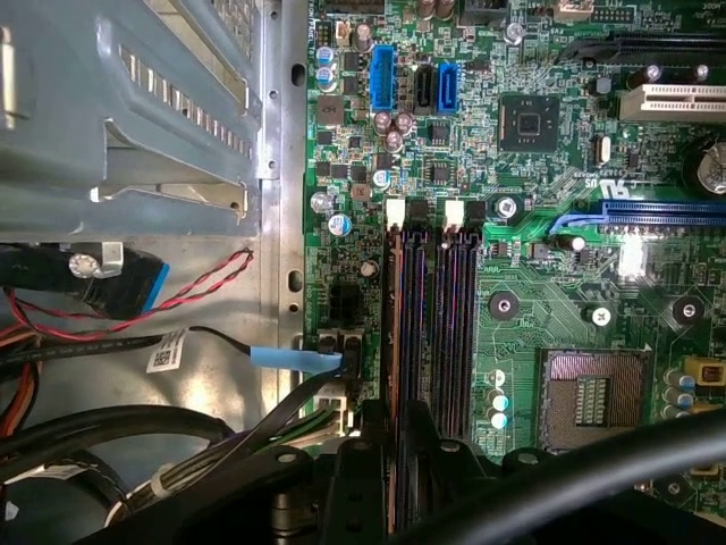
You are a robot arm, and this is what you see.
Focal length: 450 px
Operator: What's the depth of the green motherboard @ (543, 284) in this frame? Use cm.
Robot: Looks like 17.9 centimetres.
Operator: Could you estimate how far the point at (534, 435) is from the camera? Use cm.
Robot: Close to 18.4 centimetres.
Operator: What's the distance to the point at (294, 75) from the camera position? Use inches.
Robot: About 7.2 inches.
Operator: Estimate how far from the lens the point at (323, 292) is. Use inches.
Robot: Close to 7.1 inches.
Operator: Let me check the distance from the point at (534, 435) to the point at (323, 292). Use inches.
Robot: I'd say 4.1 inches.
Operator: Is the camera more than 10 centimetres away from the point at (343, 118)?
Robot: yes
